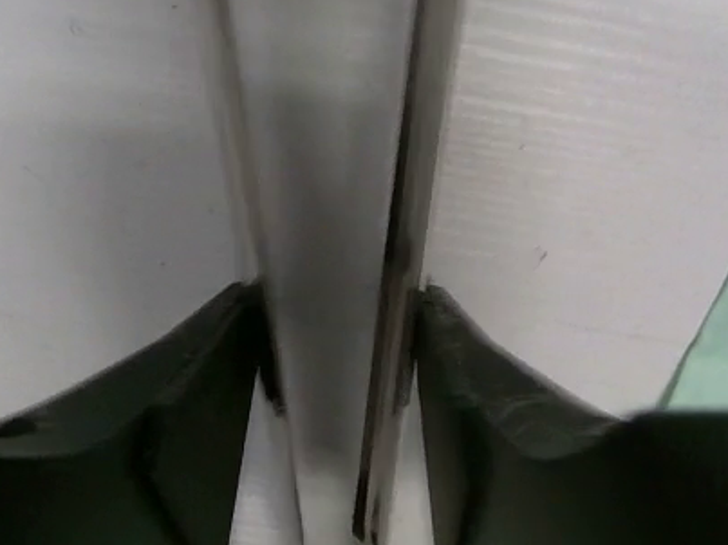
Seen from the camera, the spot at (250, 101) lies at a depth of 0.128 m.
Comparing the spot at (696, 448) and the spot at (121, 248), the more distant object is the spot at (121, 248).
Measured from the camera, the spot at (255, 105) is 0.129 m away.
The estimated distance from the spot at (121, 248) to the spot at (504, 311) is 0.082 m.
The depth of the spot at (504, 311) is 0.156 m.
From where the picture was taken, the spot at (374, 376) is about 0.163 m away.
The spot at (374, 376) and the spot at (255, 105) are 0.068 m apart.
